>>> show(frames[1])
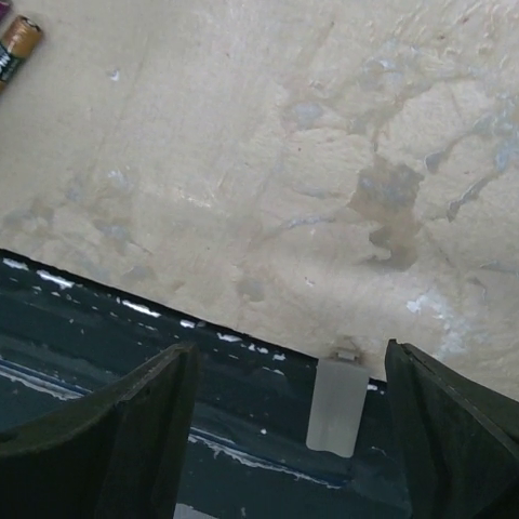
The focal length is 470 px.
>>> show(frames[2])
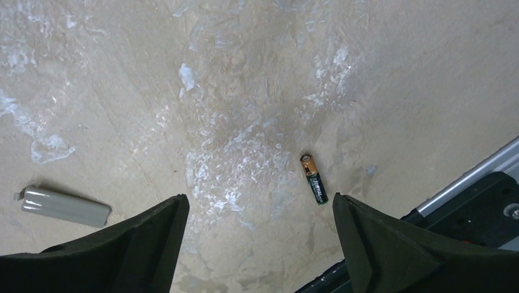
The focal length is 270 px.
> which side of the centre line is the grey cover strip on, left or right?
left
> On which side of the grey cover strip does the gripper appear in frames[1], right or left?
left
